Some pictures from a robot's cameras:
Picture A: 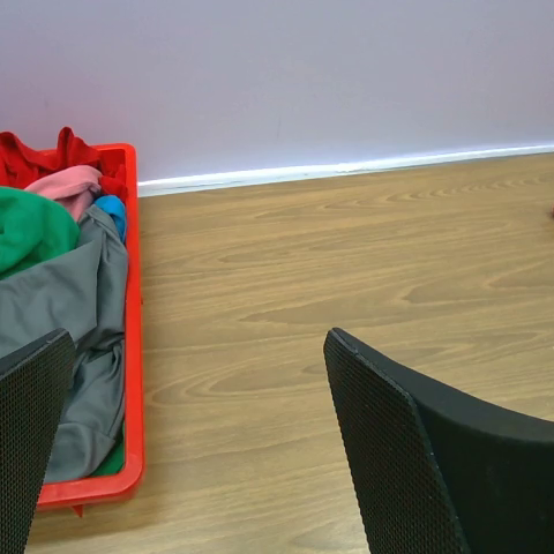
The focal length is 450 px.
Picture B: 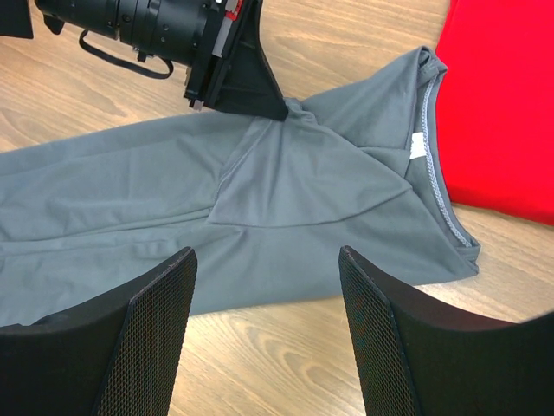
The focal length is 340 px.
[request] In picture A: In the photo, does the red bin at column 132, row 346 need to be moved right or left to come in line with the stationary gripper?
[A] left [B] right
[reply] B
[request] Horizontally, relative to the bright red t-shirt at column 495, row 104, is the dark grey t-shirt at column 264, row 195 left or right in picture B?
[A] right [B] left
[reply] B
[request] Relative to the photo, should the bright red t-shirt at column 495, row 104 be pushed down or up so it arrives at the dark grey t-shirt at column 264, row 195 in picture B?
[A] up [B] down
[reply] B
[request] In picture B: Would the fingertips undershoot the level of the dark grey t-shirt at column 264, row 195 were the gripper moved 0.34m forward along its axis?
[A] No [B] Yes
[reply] A
